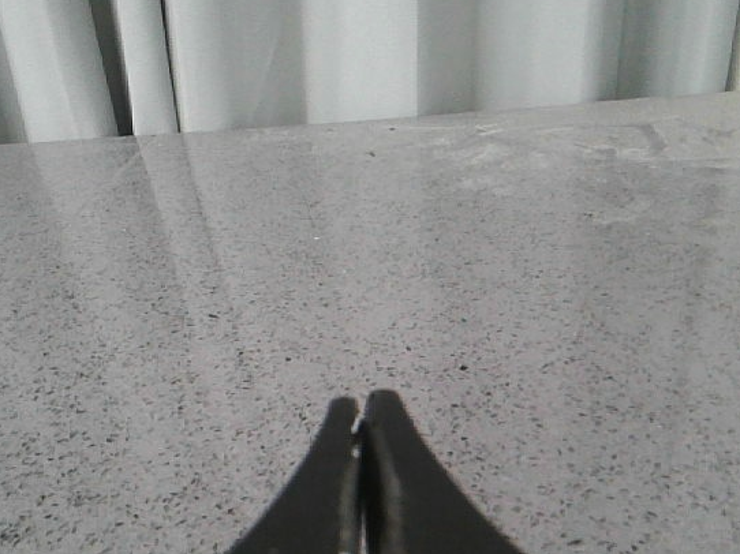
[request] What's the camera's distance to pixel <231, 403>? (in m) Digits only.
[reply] 0.264
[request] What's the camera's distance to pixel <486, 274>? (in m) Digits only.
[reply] 0.347
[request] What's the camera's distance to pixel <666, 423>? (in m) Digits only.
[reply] 0.239
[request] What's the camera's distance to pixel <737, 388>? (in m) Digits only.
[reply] 0.254
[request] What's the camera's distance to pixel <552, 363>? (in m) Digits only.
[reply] 0.274
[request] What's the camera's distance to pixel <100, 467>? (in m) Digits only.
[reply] 0.237
